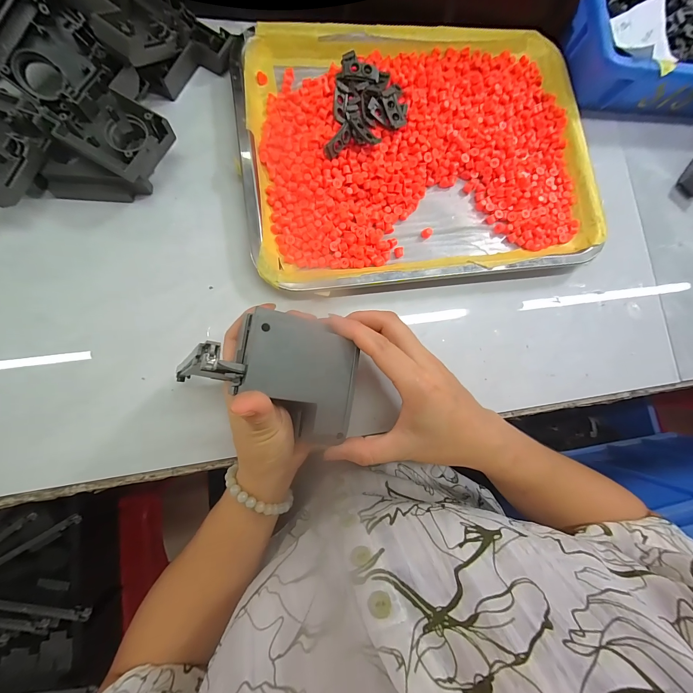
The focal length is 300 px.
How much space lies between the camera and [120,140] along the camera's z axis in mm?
245

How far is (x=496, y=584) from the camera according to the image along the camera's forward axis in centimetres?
17.6

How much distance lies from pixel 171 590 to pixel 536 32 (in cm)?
63.6

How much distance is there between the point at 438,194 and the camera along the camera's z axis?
0.312 m

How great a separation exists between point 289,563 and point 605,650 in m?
0.173

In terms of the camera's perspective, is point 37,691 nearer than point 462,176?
No

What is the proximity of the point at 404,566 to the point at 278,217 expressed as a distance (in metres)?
0.288

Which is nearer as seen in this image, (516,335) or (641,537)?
(641,537)

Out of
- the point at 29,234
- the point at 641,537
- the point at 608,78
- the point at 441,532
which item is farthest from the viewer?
the point at 608,78

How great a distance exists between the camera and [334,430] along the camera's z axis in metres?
0.200

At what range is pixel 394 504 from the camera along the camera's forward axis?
0.235 meters

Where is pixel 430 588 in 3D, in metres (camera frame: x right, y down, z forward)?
(0.050, 0.143, 0.180)

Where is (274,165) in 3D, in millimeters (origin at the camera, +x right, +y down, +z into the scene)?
(-67, -167, 281)

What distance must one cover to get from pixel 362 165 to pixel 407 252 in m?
0.091

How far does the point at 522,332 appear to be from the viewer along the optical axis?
0.310m

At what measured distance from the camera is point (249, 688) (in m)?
0.150

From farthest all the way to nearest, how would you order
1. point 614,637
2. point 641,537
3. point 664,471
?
point 664,471, point 641,537, point 614,637

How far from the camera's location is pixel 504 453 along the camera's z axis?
225 millimetres

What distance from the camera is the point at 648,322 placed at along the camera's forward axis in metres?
0.332

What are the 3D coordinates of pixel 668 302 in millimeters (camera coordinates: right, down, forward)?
(357, -49, 338)

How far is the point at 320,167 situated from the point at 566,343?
30.1 cm

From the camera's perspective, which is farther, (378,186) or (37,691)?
(37,691)

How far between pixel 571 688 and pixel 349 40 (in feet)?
1.620
